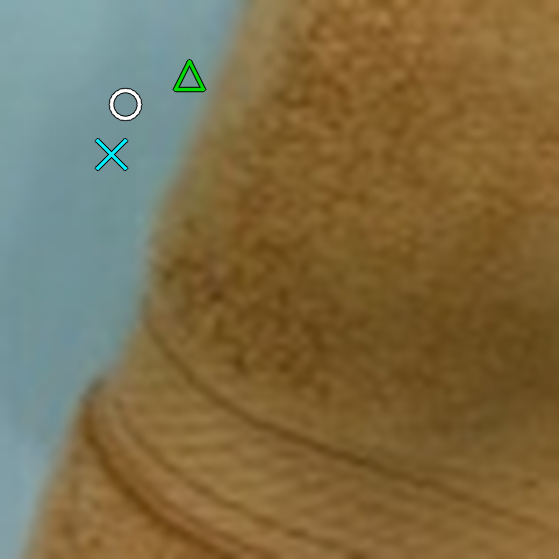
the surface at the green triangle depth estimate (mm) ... 227
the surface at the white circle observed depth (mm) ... 230
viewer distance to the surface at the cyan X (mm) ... 234
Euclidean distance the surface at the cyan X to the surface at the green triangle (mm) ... 24
